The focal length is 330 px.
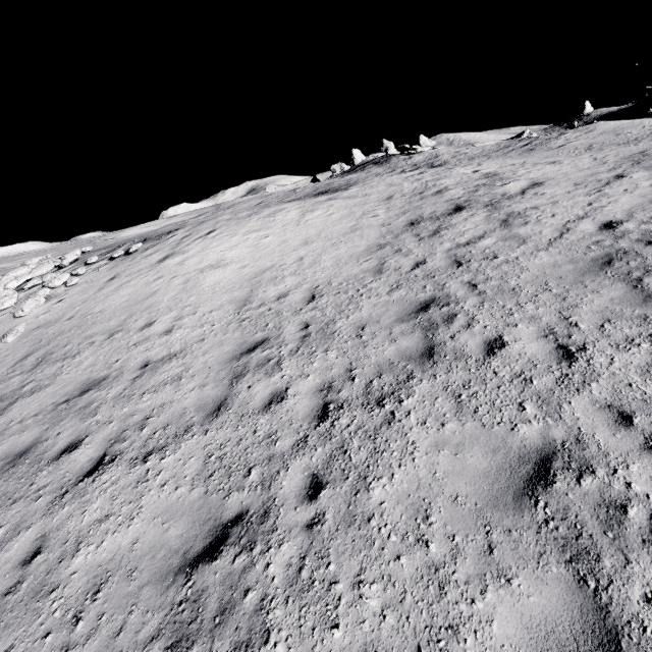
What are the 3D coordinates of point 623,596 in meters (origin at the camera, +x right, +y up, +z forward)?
(2.62, -2.38, 2.87)

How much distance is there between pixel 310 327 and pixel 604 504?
584 centimetres

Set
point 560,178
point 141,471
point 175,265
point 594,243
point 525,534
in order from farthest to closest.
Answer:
point 560,178
point 175,265
point 594,243
point 141,471
point 525,534

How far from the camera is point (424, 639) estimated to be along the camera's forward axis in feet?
9.70

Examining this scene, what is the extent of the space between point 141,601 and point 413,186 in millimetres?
19422

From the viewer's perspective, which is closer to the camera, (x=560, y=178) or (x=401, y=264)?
(x=401, y=264)

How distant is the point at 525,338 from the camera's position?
5.87m

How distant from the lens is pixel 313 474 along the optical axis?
4.62 metres

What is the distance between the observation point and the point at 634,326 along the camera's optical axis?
5.50 metres

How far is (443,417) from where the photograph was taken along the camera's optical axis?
488 cm

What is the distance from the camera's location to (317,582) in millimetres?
3527

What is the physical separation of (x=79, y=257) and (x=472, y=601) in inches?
784

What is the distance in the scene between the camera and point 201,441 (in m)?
5.65

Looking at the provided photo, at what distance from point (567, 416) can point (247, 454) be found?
4686 millimetres

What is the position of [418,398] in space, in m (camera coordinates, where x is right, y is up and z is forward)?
(1.49, -1.18, 5.29)

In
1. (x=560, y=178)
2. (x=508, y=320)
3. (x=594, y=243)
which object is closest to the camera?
(x=508, y=320)

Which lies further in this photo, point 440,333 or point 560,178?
point 560,178

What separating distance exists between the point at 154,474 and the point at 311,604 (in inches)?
130

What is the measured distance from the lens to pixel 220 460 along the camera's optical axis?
5.22 metres

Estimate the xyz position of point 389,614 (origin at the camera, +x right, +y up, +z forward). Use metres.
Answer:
(0.62, -2.80, 3.16)

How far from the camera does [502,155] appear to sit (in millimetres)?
26719

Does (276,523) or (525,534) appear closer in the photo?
(525,534)

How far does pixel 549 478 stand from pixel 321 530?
2769mm
